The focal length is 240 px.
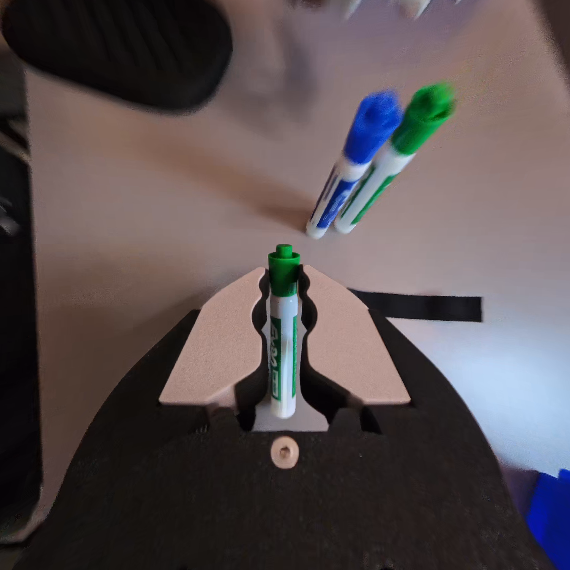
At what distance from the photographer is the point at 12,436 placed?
176 mm

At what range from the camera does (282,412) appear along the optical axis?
0.163 meters

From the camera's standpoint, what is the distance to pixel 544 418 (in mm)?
204

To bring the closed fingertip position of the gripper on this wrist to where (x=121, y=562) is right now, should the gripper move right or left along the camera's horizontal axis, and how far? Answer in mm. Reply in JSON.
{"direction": "left", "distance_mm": 25}

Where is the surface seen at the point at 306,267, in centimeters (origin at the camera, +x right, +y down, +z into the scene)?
(1.1, -0.9, 12.3)

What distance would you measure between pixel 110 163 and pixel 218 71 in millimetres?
127

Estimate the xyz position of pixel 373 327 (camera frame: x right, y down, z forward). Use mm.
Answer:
(32, 15, 86)

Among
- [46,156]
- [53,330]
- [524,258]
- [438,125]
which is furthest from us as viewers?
[524,258]

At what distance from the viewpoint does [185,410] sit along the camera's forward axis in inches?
2.41

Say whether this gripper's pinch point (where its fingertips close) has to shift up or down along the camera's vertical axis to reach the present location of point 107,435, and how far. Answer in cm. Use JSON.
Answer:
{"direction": "down", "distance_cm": 4.4}

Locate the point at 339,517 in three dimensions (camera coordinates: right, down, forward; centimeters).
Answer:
(0.9, 4.0, 4.1)

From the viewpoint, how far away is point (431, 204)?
23.1cm

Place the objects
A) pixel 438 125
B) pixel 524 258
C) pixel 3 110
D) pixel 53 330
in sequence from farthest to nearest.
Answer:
pixel 3 110 > pixel 524 258 > pixel 53 330 > pixel 438 125

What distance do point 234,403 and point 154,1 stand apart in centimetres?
33.7

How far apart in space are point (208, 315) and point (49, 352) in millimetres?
170

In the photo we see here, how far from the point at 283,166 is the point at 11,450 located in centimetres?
32.0

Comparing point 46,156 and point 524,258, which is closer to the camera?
point 46,156

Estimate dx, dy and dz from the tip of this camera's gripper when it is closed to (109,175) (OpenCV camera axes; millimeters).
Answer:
(-148, -85, 59)

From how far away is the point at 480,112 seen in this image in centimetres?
25.6

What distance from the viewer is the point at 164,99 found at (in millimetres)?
208

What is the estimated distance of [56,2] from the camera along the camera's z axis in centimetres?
20.2

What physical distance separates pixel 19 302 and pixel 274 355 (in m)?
0.194

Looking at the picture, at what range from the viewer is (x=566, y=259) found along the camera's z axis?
0.772 ft

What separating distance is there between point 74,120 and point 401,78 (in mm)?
318

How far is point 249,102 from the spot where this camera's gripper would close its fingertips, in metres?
0.189

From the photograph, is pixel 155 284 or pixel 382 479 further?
pixel 155 284

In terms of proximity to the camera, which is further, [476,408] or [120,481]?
[476,408]
